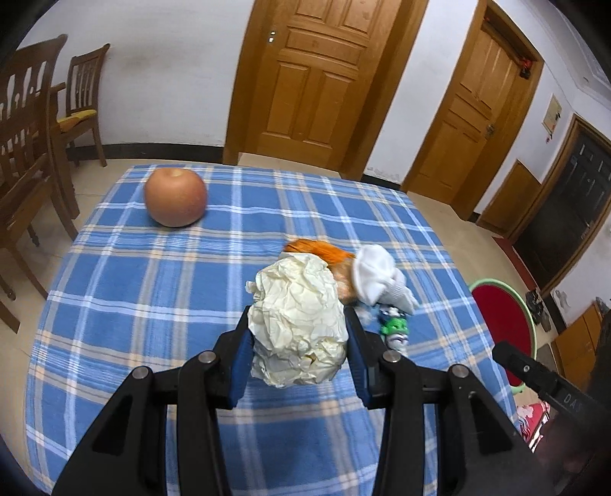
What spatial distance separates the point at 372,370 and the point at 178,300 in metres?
0.179

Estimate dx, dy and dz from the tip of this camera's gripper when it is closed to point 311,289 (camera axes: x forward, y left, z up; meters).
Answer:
(-0.026, -0.004, 0.018)

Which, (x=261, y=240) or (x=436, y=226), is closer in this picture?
(x=261, y=240)

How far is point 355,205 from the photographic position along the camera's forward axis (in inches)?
14.55

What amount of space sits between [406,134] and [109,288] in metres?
1.757

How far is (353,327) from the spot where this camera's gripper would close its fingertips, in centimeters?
3.8

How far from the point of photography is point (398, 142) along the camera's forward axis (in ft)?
4.712

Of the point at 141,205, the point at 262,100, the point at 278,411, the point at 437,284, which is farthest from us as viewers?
the point at 262,100

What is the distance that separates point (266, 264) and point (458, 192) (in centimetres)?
250.6

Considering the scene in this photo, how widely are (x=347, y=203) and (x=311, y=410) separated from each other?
11.87 inches

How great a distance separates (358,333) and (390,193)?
40.9cm

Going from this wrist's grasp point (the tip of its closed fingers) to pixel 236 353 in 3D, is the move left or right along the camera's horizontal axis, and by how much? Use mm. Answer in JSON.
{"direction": "left", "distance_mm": 25}

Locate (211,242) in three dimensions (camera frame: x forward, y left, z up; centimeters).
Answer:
(24.4, 10.0, 1.1)

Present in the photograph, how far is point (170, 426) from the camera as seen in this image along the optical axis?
4.45 inches

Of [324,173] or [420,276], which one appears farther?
[324,173]

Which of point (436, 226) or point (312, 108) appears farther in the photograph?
point (436, 226)

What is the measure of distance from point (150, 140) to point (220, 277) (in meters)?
1.621

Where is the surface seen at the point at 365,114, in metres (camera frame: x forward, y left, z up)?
(1.405, -0.438, 0.973)

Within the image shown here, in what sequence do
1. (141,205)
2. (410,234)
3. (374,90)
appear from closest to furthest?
1. (141,205)
2. (410,234)
3. (374,90)

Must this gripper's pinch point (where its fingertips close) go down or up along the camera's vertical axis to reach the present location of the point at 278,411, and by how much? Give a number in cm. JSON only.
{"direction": "down", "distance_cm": 8.4}

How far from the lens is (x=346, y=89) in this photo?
1.338m

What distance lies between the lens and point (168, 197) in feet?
0.687

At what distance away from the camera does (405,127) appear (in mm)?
1346

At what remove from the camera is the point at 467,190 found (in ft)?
6.204

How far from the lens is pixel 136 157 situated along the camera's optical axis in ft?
4.283

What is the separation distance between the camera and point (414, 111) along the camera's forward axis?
1.258 metres

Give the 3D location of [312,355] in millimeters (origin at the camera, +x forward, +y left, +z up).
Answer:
(95, -4, -44)
